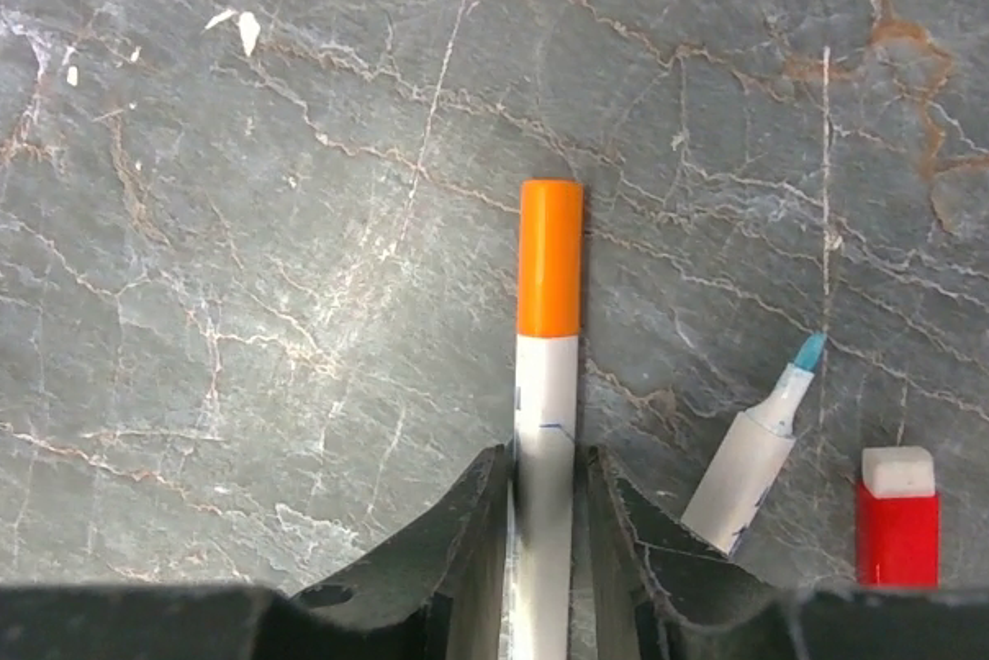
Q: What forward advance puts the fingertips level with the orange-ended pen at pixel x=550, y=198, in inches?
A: Something like 1.2 inches.
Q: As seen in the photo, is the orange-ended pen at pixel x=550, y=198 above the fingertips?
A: Yep.
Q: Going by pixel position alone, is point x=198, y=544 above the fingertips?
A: Nope.
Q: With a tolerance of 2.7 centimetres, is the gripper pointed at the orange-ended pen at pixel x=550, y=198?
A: nope
